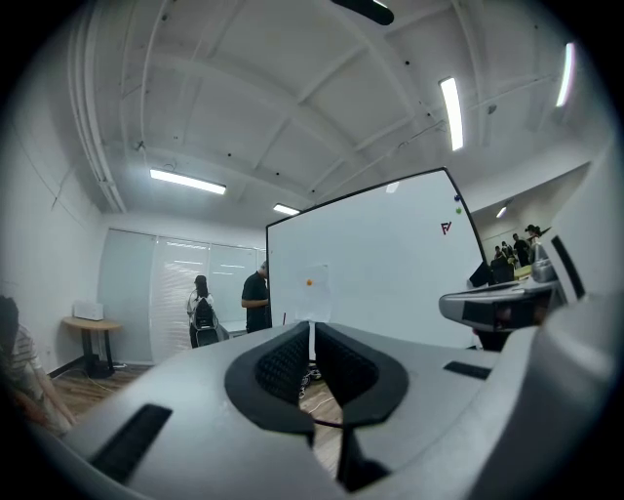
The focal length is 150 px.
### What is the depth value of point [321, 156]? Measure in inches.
115.5 in.

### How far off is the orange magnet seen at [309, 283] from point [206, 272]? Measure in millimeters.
3040 mm.

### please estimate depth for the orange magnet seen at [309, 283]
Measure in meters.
0.839 m.

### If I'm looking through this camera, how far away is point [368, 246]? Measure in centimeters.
72.5 cm.

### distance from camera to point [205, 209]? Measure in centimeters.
305.7 cm.

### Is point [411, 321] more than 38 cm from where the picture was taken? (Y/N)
Y.

